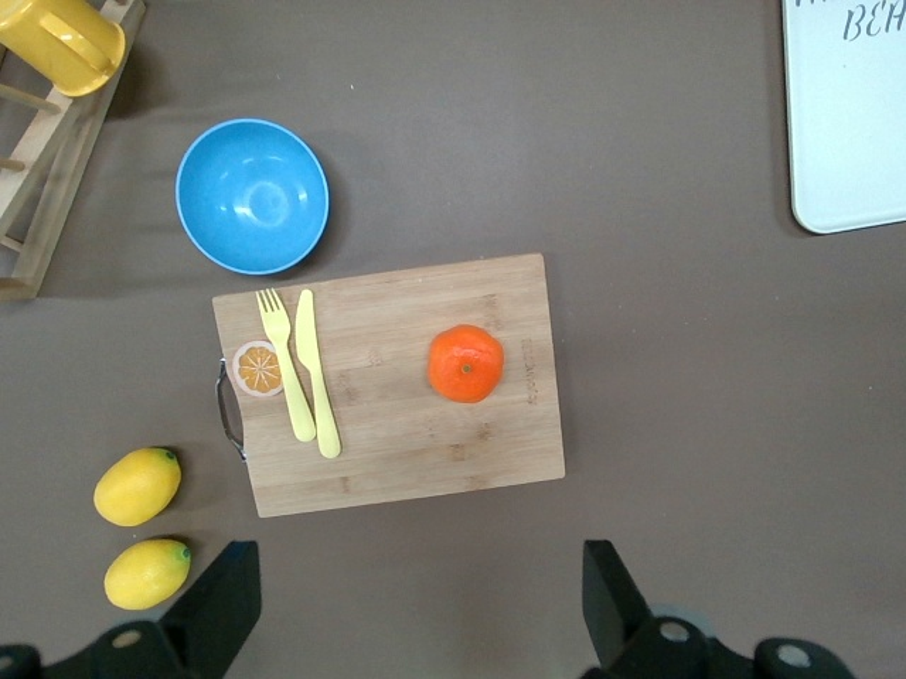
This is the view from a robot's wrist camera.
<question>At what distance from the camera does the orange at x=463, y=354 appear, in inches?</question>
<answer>Around 20 inches.</answer>
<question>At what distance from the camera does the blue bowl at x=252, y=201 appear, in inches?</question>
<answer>Around 21 inches.</answer>
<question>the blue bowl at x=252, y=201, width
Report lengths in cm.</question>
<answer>Around 13 centimetres.</answer>
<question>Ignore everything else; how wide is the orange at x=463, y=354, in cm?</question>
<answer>Around 7 centimetres.</answer>
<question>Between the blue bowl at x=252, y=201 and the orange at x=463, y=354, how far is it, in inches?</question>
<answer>Around 10 inches.</answer>
